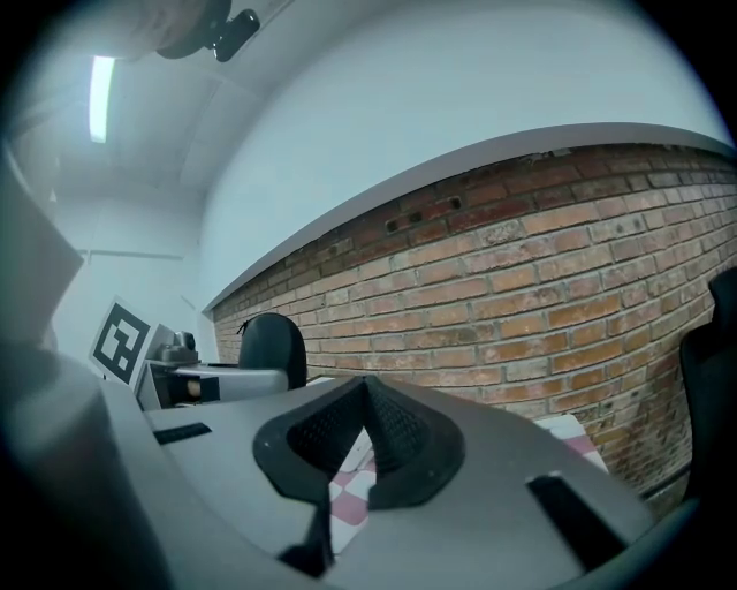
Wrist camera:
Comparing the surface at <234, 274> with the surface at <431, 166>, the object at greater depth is the surface at <234, 274>.
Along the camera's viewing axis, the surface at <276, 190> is 61.5 cm out.
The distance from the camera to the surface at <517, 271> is 34.3 cm.
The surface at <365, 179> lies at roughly 40.0 cm from the camera.
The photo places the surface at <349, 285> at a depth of 60.0 cm.
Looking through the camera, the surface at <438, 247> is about 44.6 cm away.
